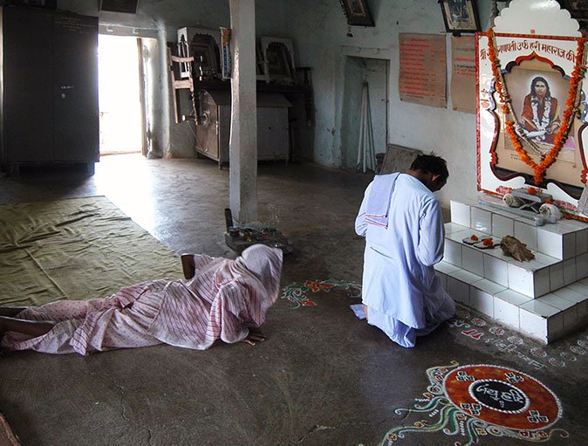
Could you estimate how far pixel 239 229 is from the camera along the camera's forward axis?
6.87 meters

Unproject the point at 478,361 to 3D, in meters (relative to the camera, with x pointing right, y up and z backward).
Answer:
(1.27, -0.95, -4.36)

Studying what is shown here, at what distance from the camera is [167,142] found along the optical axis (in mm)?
12680

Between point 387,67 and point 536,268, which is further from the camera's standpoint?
point 387,67

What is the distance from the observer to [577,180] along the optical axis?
17.5 ft

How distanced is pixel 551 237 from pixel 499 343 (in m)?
1.08

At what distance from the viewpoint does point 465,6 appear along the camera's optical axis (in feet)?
25.3

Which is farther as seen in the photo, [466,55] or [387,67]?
[387,67]

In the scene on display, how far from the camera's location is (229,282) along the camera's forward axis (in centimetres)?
450

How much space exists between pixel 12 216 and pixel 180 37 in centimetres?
541

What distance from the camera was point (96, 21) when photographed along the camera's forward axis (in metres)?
10.5

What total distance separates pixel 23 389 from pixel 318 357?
76.1 inches

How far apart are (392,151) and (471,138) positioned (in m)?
1.55

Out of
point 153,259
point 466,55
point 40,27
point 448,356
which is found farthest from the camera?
point 40,27

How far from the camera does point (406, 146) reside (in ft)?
31.1

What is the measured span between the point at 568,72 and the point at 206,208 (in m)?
4.95

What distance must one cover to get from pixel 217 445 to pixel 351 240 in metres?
4.00

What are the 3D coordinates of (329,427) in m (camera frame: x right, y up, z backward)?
(0.20, -1.16, -3.60)

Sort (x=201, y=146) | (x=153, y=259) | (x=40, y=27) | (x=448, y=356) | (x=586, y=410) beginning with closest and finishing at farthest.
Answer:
1. (x=586, y=410)
2. (x=448, y=356)
3. (x=153, y=259)
4. (x=40, y=27)
5. (x=201, y=146)

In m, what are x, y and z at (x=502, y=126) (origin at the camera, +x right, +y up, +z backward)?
(1.97, 0.91, -5.98)

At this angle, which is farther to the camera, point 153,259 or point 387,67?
point 387,67

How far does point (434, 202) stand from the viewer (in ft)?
14.1

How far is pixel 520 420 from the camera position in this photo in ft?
12.0
